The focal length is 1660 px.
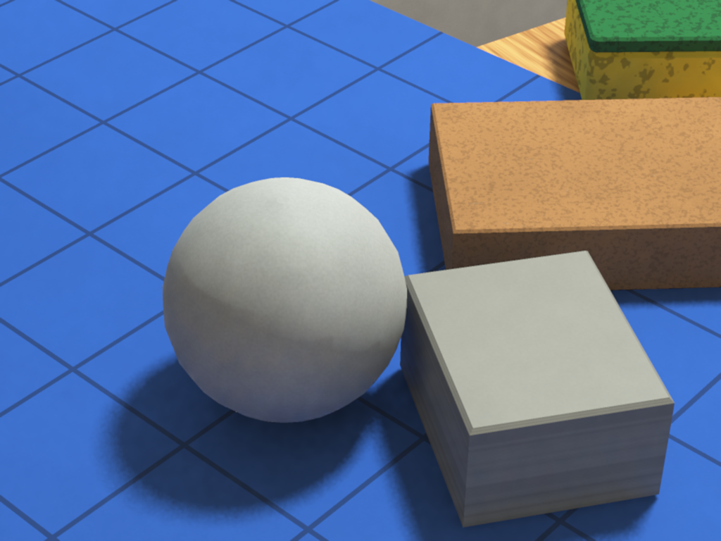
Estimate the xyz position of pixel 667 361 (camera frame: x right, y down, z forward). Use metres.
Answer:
(0.090, 0.027, 0.487)

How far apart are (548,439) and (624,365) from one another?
0.030 meters

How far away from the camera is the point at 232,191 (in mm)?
447

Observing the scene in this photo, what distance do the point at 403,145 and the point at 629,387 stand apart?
177 mm

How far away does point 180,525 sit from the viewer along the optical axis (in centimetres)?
43.3

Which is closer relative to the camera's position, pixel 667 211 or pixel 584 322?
pixel 584 322

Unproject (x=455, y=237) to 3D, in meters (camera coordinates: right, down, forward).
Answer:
(0.028, -0.010, 0.496)

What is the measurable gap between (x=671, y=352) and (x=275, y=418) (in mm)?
125

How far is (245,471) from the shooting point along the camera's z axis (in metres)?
0.449

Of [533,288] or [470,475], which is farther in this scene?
[533,288]

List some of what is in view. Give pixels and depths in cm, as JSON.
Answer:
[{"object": "ball", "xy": [284, 299], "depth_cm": 42.1}]

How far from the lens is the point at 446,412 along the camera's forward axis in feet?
1.422

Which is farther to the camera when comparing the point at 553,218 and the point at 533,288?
the point at 553,218

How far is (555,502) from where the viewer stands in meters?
0.434

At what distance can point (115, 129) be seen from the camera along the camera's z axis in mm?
582

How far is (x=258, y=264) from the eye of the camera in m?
0.423

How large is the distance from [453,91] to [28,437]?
0.222 m

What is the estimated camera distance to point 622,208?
50.5cm
